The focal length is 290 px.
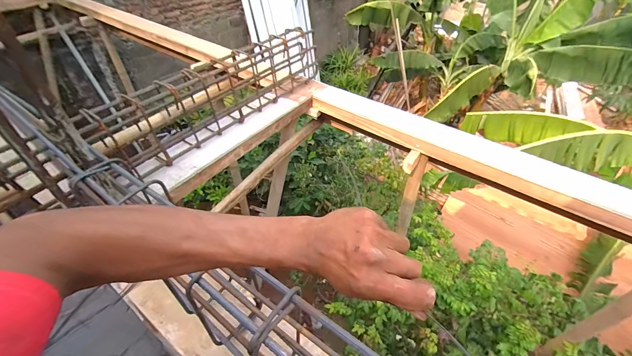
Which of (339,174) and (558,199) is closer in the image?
(558,199)

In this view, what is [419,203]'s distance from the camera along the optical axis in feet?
8.481

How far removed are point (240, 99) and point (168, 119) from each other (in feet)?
0.993

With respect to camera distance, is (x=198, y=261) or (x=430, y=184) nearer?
(x=198, y=261)

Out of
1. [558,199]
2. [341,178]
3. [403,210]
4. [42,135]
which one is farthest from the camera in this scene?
[341,178]

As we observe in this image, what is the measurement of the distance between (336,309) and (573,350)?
3.700 feet

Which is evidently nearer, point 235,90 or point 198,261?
point 198,261

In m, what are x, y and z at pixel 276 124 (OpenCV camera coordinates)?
(-0.172, -0.230, 1.261)

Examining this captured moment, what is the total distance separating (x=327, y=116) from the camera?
5.131ft

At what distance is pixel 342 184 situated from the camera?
2666mm

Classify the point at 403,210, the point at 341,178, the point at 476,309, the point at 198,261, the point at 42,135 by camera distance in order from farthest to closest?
the point at 341,178, the point at 476,309, the point at 403,210, the point at 42,135, the point at 198,261

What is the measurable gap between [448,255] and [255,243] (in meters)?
2.201

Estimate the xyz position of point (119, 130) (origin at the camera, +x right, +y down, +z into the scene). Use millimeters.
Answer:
(-577, -139, 863)

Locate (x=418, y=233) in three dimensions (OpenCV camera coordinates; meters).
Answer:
(0.784, 0.426, 2.252)

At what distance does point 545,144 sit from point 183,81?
2476 mm

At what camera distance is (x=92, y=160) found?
65.3cm

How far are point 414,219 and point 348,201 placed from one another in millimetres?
539

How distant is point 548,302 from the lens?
1.553 meters

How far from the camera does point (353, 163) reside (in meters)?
2.699

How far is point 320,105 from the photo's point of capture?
1.444m

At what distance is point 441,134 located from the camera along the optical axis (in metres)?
1.700

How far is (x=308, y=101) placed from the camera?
139.3cm

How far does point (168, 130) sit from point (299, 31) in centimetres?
77.1
